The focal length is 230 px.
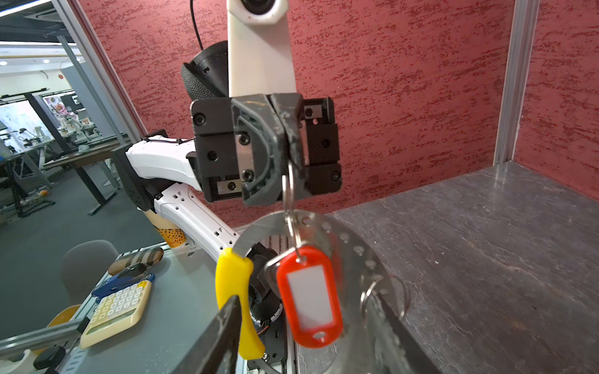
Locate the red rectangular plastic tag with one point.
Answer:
(310, 297)

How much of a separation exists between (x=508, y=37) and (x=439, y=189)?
0.410 m

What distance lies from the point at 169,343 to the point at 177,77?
0.562 m

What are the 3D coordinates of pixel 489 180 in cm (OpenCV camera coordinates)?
(54.1, -1.9, 66.4)

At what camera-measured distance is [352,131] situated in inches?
26.51

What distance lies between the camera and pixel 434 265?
49.9cm

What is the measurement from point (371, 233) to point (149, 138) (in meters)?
0.525

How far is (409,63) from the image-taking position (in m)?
0.603

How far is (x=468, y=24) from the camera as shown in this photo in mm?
574

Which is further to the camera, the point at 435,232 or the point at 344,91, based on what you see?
the point at 344,91

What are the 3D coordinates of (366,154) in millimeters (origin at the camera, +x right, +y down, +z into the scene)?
(205, -95, 710)

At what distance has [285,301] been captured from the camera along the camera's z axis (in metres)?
0.100

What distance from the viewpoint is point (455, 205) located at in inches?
24.44

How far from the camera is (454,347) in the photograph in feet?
1.239

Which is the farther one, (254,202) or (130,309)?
(130,309)

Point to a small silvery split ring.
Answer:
(288, 188)

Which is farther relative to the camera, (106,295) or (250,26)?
(106,295)

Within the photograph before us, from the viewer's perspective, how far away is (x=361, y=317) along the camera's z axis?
11.0 cm

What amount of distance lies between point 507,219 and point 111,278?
1017 mm
